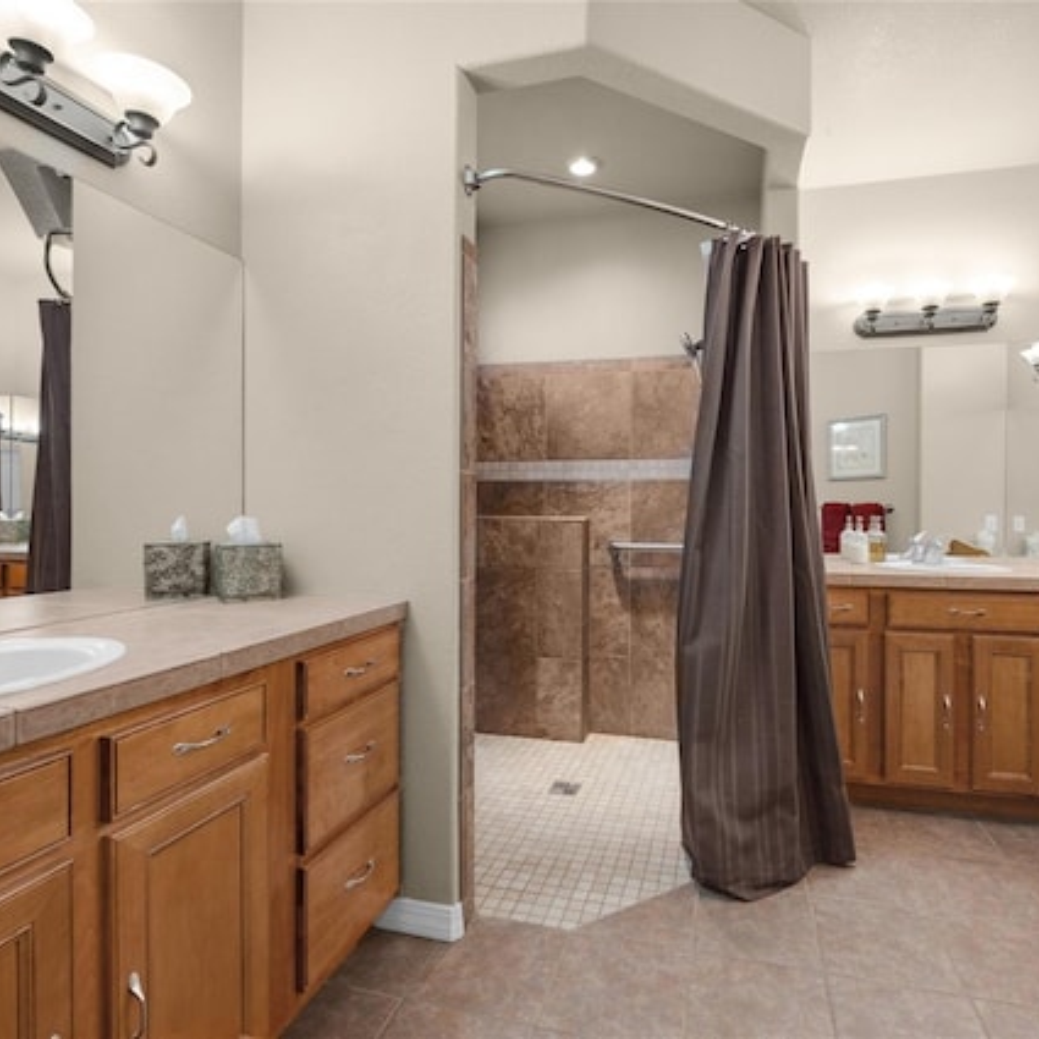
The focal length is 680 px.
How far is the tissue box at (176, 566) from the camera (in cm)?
176.0
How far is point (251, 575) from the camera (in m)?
1.793
